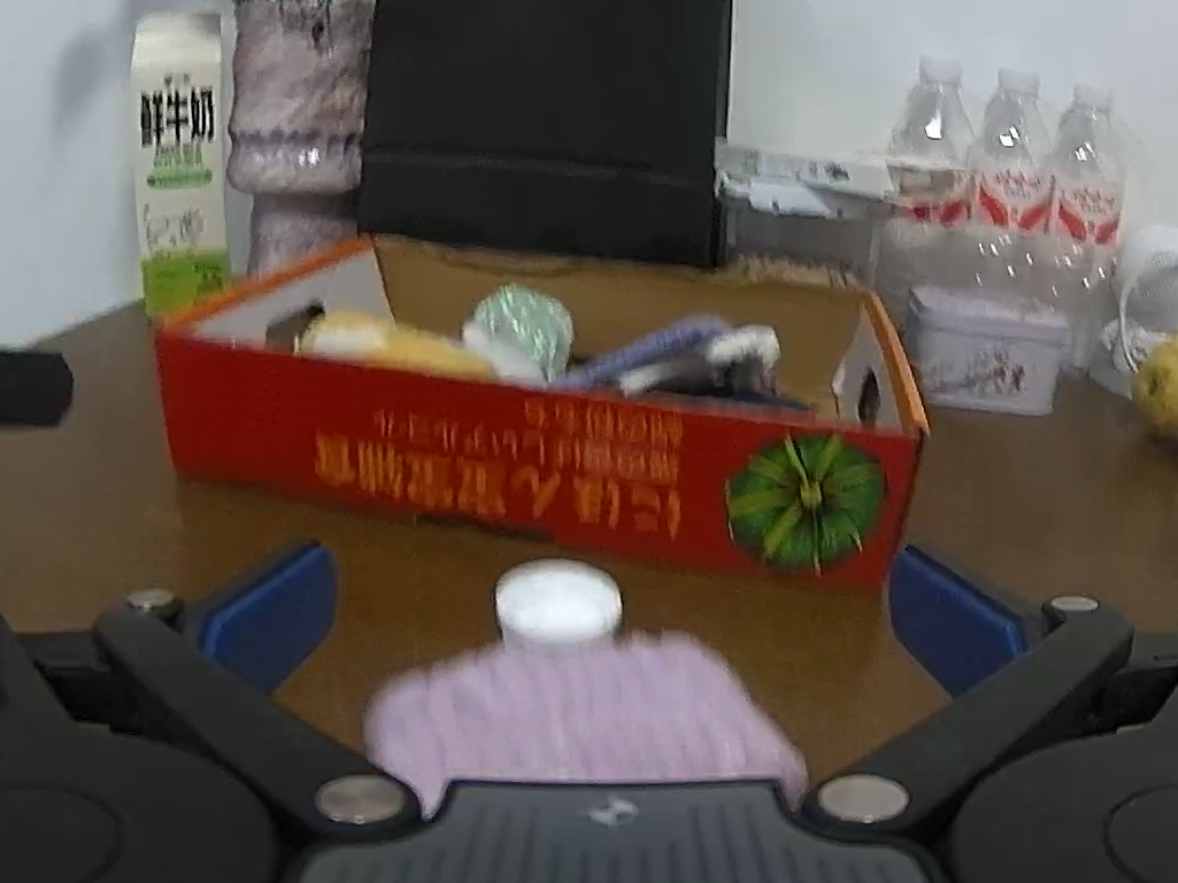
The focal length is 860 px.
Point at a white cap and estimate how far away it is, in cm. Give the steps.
Position in the image: (560, 605)
Edges: (495, 602), (622, 602)
Size in pixels = 622 - 495 = 127 px
True size ≈ 4.2 cm
Depth = focal length · true size / size in pixels = 860 · 4.2 / 127 = 28.4 cm
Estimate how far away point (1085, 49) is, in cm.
57.0
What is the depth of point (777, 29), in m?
0.619
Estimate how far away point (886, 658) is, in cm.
27.6
